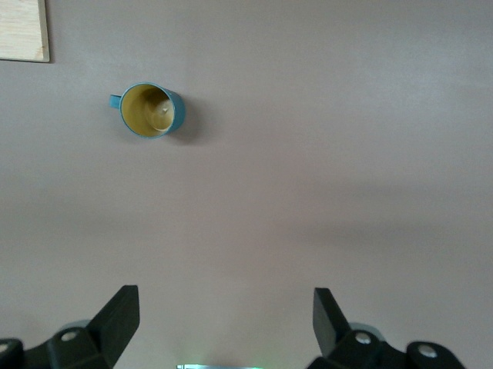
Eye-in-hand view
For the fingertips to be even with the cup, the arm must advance 385 mm.
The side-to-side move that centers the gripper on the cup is 158 mm left.
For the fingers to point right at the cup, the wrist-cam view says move up.
